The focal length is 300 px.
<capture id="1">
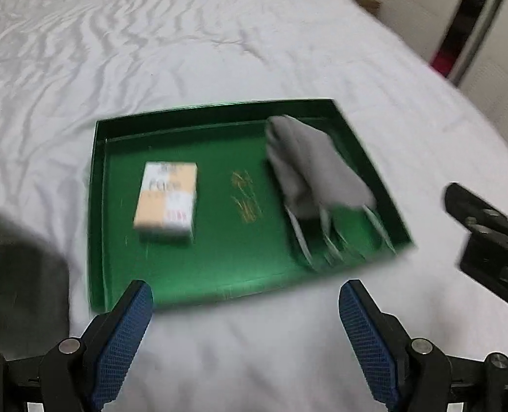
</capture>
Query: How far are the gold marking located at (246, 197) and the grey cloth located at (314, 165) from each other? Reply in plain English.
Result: The distance from the gold marking located at (246, 197) to the grey cloth located at (314, 165) is 0.072 m.
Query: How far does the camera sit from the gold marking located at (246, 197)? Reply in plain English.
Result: The distance between the camera and the gold marking located at (246, 197) comes out to 0.293 m.
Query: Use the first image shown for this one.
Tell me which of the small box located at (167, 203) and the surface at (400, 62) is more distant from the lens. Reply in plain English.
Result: Comparing the surface at (400, 62) and the small box located at (167, 203), the more distant object is the surface at (400, 62).
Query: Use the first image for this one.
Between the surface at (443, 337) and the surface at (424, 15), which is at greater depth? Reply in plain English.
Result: In terms of distance to the camera, between the surface at (443, 337) and the surface at (424, 15) the larger belongs to the surface at (424, 15).
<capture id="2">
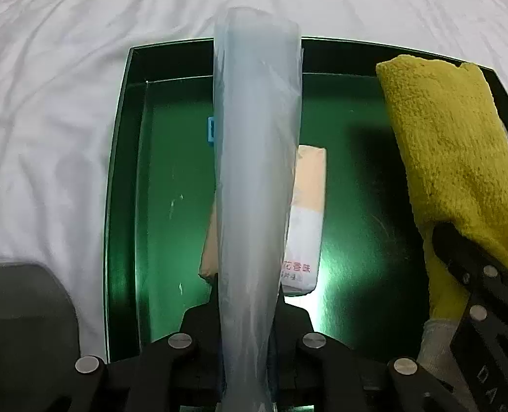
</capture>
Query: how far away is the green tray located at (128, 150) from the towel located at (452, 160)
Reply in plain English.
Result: Between the towel located at (452, 160) and the green tray located at (128, 150), the distance is 0.163 m.
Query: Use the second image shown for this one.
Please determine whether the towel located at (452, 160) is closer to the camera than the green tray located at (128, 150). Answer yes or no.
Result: yes
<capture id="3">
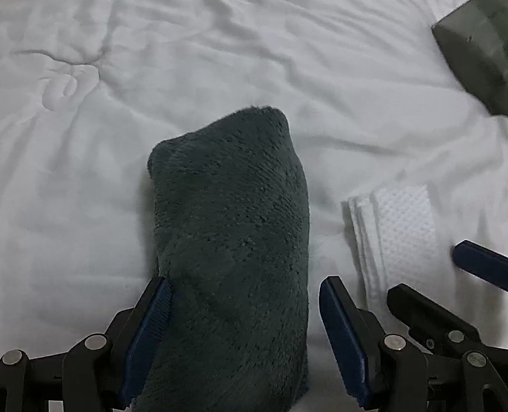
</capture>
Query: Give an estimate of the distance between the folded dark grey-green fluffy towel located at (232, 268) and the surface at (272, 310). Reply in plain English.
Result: The actual distance between the folded dark grey-green fluffy towel located at (232, 268) and the surface at (272, 310) is close to 0.020 m.
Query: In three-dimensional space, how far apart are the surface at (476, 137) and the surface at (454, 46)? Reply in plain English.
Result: The Euclidean distance from the surface at (476, 137) to the surface at (454, 46) measures 0.099 m.
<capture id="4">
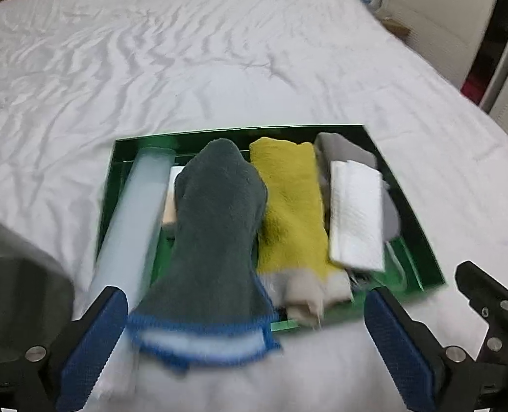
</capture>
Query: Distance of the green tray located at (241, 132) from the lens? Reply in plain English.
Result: Looking through the camera, the green tray located at (241, 132) is about 0.318 m away.
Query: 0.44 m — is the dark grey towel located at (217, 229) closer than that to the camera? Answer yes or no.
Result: yes
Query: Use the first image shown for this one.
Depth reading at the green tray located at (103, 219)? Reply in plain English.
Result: The image puts the green tray located at (103, 219) at a depth of 0.257 m.
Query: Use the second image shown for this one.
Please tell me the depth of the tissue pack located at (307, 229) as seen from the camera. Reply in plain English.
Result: The depth of the tissue pack located at (307, 229) is 0.116 m.
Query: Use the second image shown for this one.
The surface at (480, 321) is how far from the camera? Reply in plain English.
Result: The surface at (480, 321) appears at a camera distance of 0.074 m.
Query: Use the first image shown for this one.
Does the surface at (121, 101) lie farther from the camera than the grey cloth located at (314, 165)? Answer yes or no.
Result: yes
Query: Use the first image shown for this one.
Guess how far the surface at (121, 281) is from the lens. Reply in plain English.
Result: The surface at (121, 281) sits 0.227 m from the camera.
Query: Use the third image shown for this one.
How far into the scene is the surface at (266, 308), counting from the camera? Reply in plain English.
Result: The z-distance from the camera to the surface at (266, 308) is 0.100 m.
